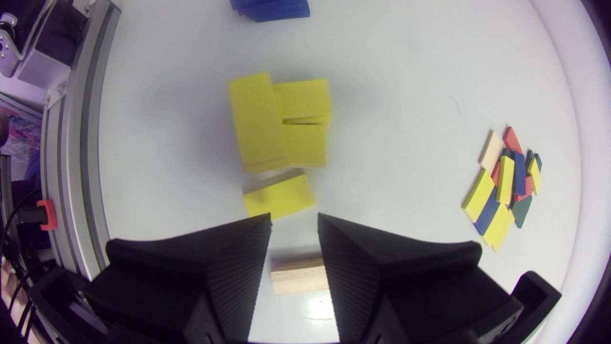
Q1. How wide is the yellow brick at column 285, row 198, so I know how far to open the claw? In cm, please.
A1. 2.0 cm

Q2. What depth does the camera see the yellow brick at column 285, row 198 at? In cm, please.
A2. 13.1 cm

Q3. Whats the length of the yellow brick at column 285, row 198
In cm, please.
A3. 4.1 cm

